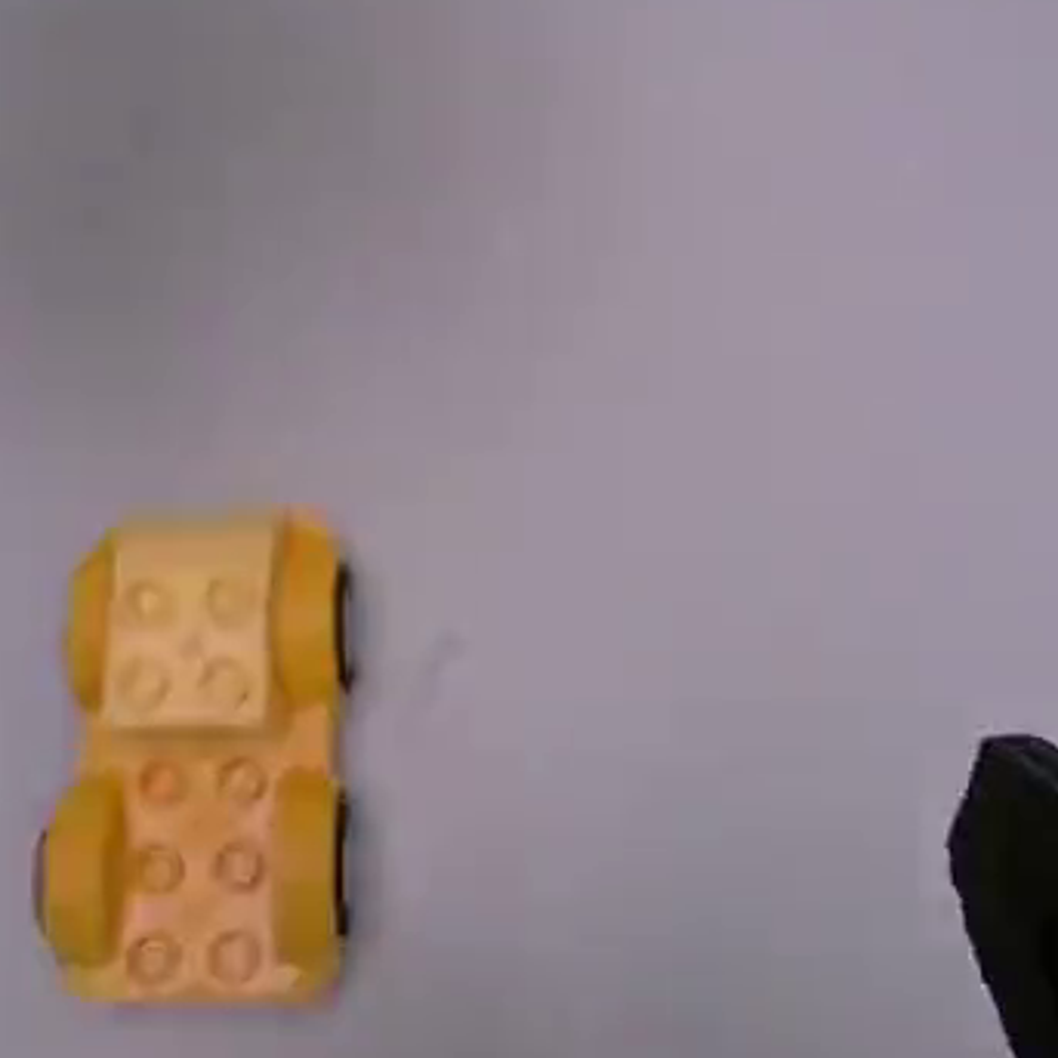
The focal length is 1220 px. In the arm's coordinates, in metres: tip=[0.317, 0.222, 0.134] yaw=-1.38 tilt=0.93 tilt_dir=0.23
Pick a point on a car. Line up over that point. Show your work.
Car: at (198, 760)
Going straight down, the gripper lands at: (439, 921)
Gap right in the image ≈ -0.045 m
Gap up in the image ≈ 0.028 m
Image right, in the arm's axes = (cos(yaw), sin(yaw)) = (cos(-1.38), sin(-1.38)) = (0.190, -0.982)
Image up, in the arm's axes = (-sin(yaw), cos(yaw)) = (0.982, 0.190)
Move = gap right × image right + gap up × image up = -0.045 × (0.190, -0.982) + 0.028 × (0.982, 0.190) = (0.019, 0.050) m
Goal = tip + move = (0.317, 0.222) + (0.019, 0.050) = (0.336, 0.272) m
Distance to move = √(0.019² + 0.050²) = 0.053 m
Already lined up (within 0.02 m)? 0.053 ≥ 0.02, so no
